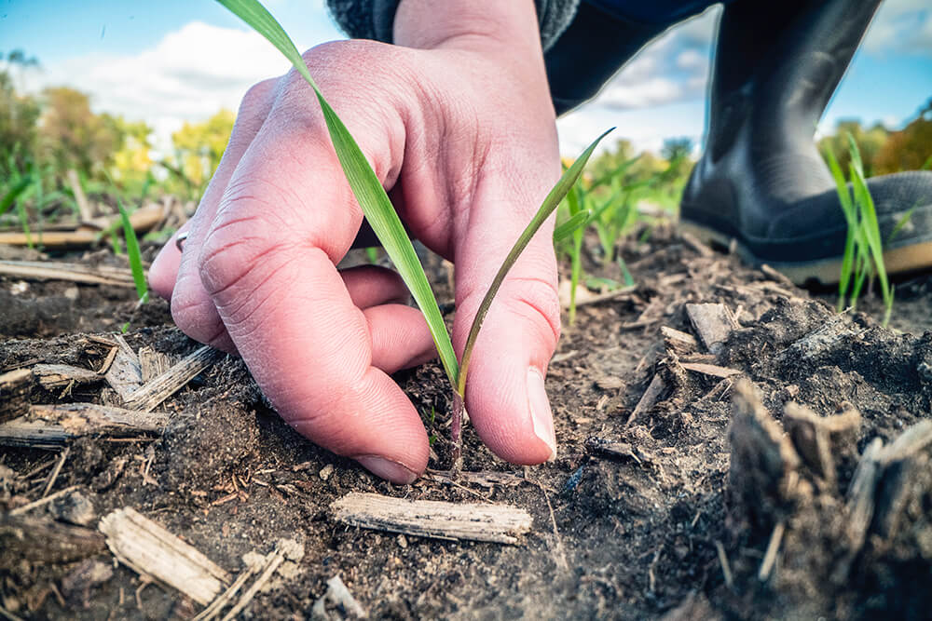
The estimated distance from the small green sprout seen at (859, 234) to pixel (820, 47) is 14 centimeters.
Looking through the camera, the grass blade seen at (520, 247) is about 15 centimeters away.
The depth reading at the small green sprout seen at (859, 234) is 27 centimeters.
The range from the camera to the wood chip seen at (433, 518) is 16 centimeters.
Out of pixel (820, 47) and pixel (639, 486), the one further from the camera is pixel (820, 47).
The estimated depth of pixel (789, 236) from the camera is 33 centimeters.
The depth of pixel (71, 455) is 16 centimeters.
